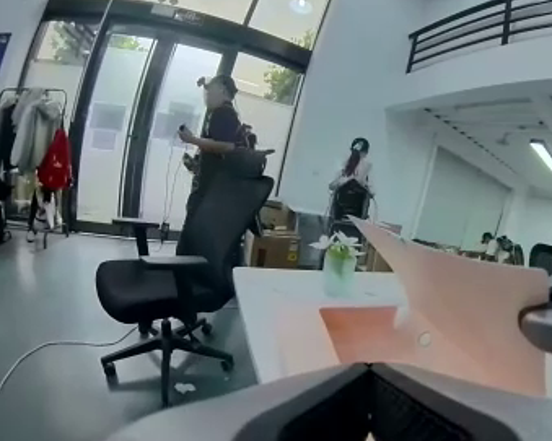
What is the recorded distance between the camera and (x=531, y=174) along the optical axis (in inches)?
128.38

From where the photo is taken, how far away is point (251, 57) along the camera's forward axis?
285.8cm

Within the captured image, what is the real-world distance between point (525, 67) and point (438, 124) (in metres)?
2.115

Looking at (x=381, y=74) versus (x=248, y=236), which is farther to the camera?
(x=381, y=74)

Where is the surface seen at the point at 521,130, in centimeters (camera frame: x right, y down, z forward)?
(318.3, -136.0, 213.9)

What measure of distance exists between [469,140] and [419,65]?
1813 mm

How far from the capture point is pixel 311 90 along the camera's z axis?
2.849 metres

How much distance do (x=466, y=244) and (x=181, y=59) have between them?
219.33 inches

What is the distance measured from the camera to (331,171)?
306.6 centimetres

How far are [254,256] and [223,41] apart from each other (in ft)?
8.213

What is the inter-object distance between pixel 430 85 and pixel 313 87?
4.601ft

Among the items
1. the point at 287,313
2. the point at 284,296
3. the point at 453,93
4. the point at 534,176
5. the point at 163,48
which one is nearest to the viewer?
the point at 287,313

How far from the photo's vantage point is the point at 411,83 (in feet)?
8.493

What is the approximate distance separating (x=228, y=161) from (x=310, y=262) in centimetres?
173.3

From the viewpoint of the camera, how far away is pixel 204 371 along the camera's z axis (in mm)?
1173

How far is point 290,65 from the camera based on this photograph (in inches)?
115.67

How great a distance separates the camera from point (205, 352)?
3.745 ft

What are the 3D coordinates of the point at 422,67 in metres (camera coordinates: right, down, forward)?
(1.774, -2.122, 2.591)

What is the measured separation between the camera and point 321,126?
294.1 centimetres

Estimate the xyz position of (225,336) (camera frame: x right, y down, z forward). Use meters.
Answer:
(-0.343, 0.705, 1.493)

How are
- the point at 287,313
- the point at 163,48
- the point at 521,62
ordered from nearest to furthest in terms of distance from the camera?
the point at 287,313
the point at 521,62
the point at 163,48

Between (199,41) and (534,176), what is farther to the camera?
(534,176)
